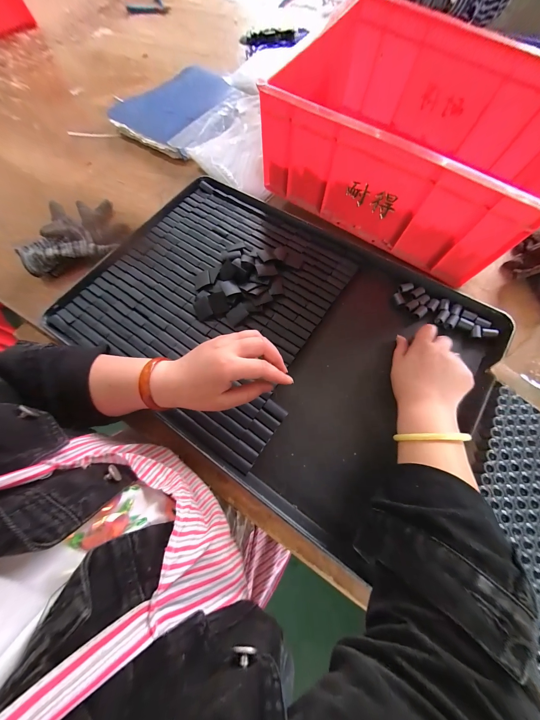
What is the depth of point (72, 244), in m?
0.42
